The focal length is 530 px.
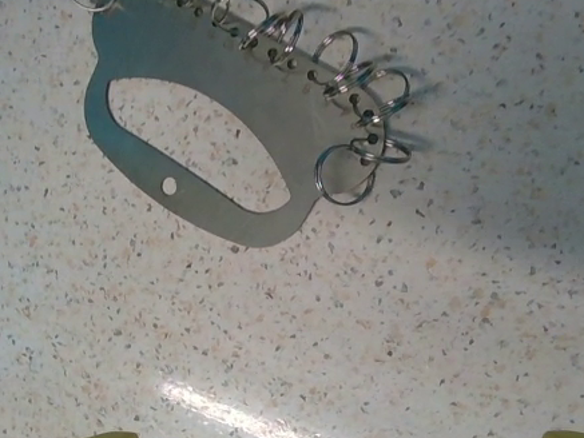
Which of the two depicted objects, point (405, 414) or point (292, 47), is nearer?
point (405, 414)

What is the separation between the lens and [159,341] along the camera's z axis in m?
0.233

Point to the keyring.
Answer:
(210, 64)

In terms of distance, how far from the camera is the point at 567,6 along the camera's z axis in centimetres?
18.1

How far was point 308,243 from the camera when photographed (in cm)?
21.0

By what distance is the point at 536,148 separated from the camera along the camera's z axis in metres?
0.181

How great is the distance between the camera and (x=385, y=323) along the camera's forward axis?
197mm

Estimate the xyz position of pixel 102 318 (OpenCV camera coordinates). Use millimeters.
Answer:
(-87, 46, 244)

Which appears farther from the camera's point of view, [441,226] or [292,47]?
[292,47]

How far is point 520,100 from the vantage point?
0.184 metres

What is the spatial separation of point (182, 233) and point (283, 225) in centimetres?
4.8

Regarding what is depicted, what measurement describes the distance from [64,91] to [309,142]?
0.416ft

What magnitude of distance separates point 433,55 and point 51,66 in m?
0.180

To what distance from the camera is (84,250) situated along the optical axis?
250 mm

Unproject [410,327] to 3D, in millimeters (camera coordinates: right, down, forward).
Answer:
(45, 41, 193)

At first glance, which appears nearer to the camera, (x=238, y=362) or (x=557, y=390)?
(x=557, y=390)

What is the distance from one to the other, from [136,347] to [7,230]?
0.093 meters

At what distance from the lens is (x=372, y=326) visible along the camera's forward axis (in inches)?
7.81
